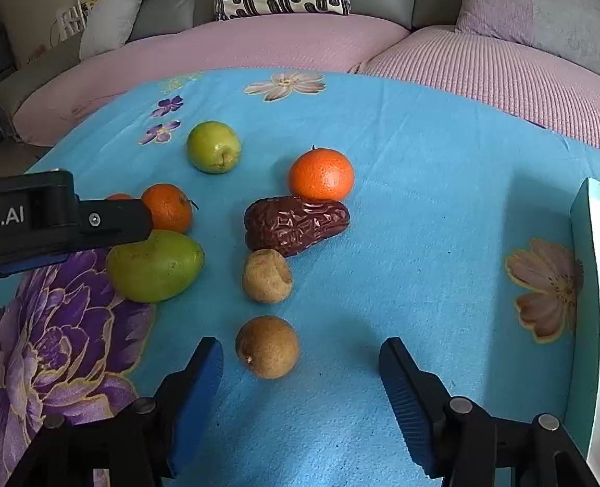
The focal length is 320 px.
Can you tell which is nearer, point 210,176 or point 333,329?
point 333,329

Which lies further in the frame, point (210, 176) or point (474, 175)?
point (210, 176)

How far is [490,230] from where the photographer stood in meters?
0.161

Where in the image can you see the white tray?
[584, 320]

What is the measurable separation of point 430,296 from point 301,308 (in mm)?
61

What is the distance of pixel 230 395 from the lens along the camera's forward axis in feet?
0.390

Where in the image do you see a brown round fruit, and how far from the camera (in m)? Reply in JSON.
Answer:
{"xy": [267, 347], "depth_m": 0.112}

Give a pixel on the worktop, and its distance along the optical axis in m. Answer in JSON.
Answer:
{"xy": [430, 216], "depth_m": 0.172}

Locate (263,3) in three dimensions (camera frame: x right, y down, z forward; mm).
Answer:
(-90, -612, 641)

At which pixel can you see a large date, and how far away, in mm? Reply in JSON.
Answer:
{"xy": [295, 225], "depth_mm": 155}

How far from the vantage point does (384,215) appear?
0.176m

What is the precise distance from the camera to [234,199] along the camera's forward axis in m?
0.203

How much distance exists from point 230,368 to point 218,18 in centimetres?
92.7

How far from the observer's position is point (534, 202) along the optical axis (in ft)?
0.561

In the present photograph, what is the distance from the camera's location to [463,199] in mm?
178

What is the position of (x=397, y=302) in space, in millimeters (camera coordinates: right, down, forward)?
(44, 27, 139)

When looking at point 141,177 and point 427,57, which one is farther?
point 427,57

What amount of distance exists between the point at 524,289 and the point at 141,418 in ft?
0.563

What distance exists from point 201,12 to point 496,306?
126.0 cm

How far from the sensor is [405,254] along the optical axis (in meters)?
0.157

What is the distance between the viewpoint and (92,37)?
37.61 inches
